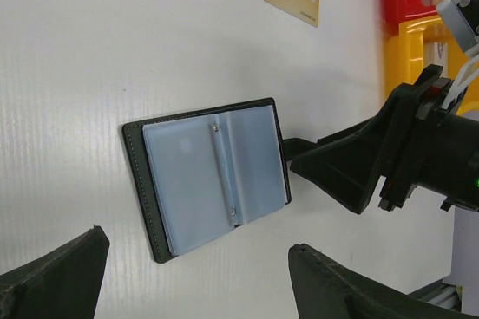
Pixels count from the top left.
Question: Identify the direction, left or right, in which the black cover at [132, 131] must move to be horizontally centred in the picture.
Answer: Right.

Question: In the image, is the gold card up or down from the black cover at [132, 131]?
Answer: Up.

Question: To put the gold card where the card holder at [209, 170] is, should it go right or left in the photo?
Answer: Left.

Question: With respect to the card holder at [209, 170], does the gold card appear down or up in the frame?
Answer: Up.

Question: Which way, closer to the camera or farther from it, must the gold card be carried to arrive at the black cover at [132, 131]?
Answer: Closer.

